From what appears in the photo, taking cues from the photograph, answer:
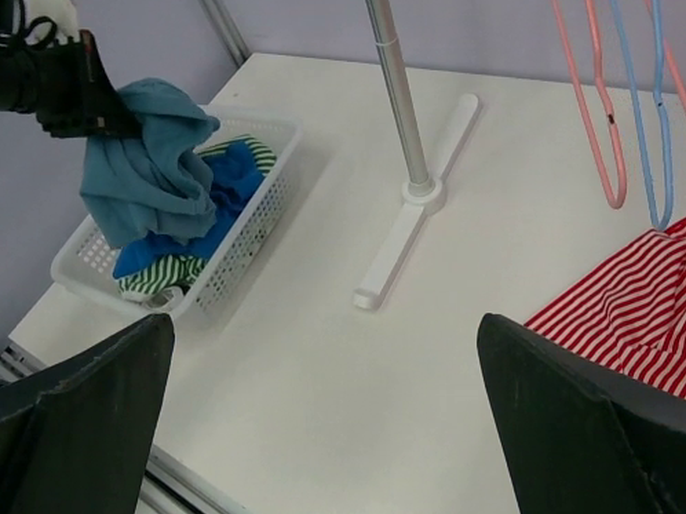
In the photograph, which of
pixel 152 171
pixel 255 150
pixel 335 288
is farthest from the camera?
pixel 255 150

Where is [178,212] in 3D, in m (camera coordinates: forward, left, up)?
(0.606, 0.187, 0.050)

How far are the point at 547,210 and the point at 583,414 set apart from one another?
625 mm

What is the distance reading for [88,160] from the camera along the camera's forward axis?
0.559 metres

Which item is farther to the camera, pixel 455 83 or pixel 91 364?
pixel 455 83

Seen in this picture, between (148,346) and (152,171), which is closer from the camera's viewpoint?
(148,346)

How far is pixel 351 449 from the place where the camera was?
1.877 ft

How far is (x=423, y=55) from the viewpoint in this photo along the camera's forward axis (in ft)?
2.912

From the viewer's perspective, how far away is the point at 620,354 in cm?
53.5

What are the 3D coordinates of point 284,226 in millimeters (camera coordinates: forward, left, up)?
(790, 86, 44)

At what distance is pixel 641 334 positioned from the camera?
0.541 metres

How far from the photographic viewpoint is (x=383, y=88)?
2.965 feet

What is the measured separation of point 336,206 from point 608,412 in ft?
2.324

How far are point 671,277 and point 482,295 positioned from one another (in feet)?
0.630

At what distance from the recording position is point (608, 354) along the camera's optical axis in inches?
21.24

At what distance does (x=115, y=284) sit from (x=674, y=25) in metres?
0.805

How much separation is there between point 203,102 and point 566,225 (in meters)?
0.762

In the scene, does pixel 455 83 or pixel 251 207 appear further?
pixel 455 83

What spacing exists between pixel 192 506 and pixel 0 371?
0.415 metres

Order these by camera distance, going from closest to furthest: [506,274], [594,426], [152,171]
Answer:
[594,426], [152,171], [506,274]

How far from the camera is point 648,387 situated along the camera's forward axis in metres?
0.090

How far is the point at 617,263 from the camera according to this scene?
0.597m

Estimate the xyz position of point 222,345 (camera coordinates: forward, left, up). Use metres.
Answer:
(0.701, 0.157, -0.115)
